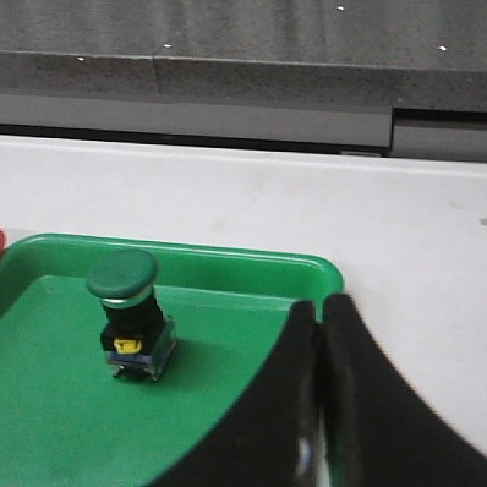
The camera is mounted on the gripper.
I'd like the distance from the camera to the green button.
33.5cm
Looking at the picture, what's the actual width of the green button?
3.6cm
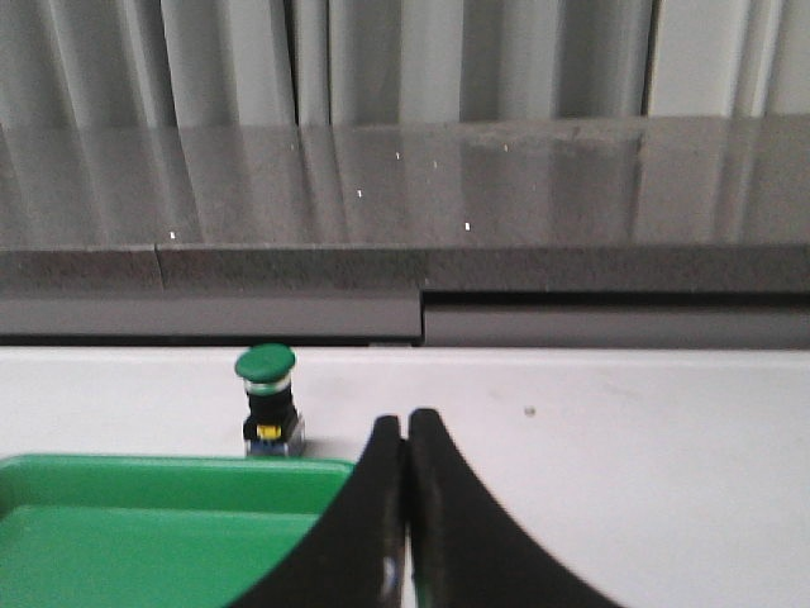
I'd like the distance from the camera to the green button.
38.9cm
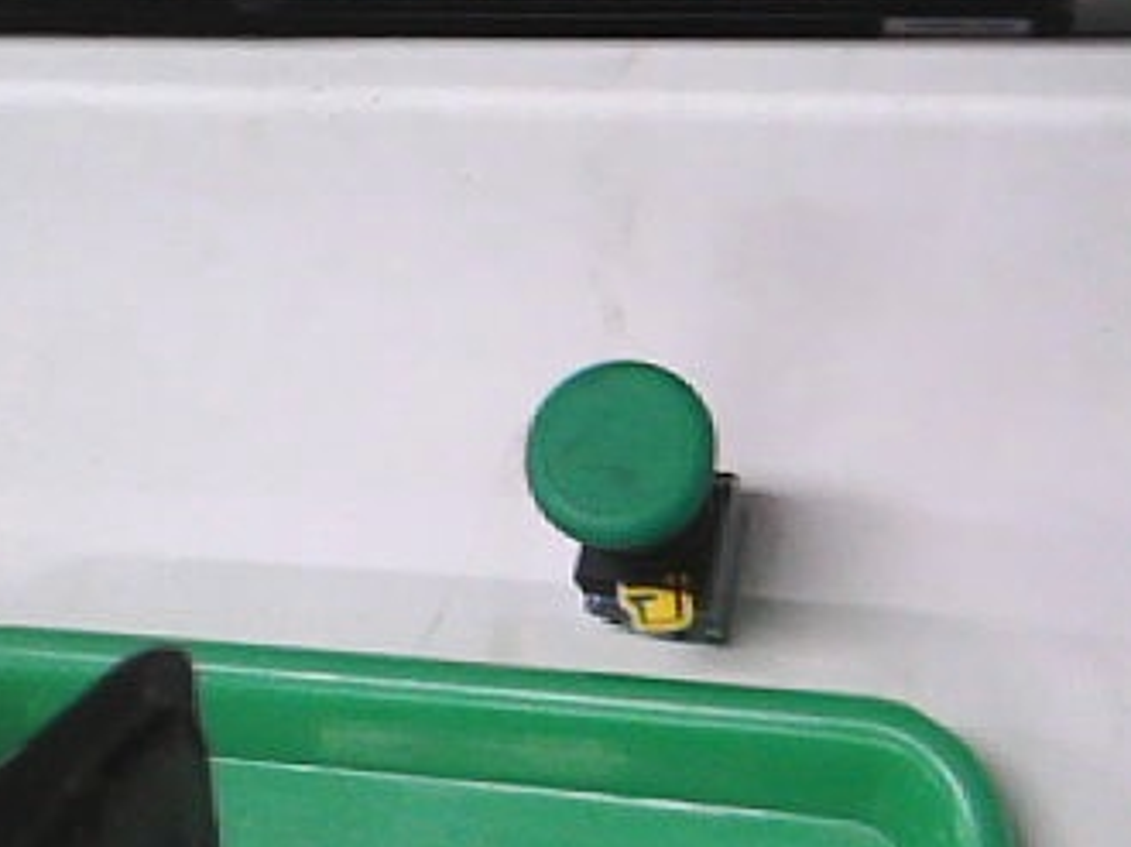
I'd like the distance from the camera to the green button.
31.8cm
